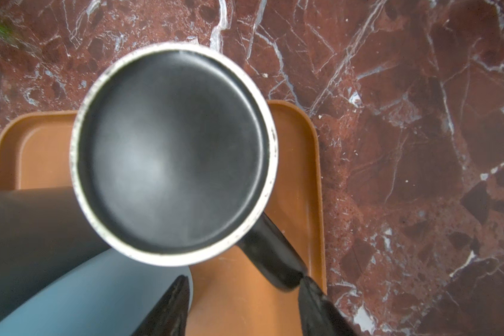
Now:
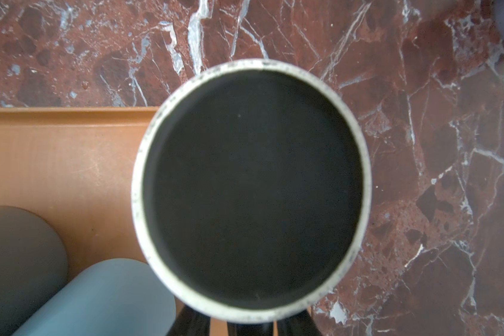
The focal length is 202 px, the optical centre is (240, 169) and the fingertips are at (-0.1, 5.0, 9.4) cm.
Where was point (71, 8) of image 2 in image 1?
[122, 35]
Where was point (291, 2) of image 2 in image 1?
[304, 5]
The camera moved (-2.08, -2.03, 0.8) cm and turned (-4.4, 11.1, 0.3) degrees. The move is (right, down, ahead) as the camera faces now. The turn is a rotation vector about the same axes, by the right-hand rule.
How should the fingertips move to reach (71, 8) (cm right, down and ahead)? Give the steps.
Match in image 1: (122, 35)
Lens distortion: small
With the camera's turn undone = (122, 35) rotated by (4.4, -11.1, -0.3) degrees = (51, -12)
Parallax in x = 51 - 71 = -20 px
Pixels from centre = 51 - 240 = -189 px
Depth = (focal length * move right - pixels from centre * move ahead) / parallax = (202 * (-2.08) - (-189) * 0.8) / (-20) = (-420.16 - (-151.2)) / (-20) = -268.96 / (-20) = 13.4 cm
Right of the camera ~ -11.3 cm
Down from the camera ~ -10.1 cm
Offset = (right, down, depth) - fingertips = (-11.3, -10.1, 13.4) - (-0.1, 5.0, 9.4) = (-11.2, -15.1, 4.0) cm
If I closed now, would that point be between the fingertips? no
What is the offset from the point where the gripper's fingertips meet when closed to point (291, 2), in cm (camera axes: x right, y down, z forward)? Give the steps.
Match in image 1: (304, 5)
Lens distortion: small
With the camera's turn undone = (304, 5) rotated by (4.4, -11.1, -0.3) degrees = (265, -15)
Parallax in x = 265 - 291 = -26 px
Pixels from centre = 265 - 240 = 25 px
Depth = (focal length * move right - pixels from centre * move ahead) / parallax = (202 * (-2.08) - 25 * 0.8) / (-26) = (-420.16 - 20) / (-26) = -440.16 / (-26) = 16.9 cm
Right of the camera ~ 4.3 cm
Down from the camera ~ -13.2 cm
Offset = (right, down, depth) - fingertips = (4.3, -13.2, 16.9) - (-0.1, 5.0, 9.4) = (4.4, -18.2, 7.5) cm
If I closed now, would that point be between the fingertips? no
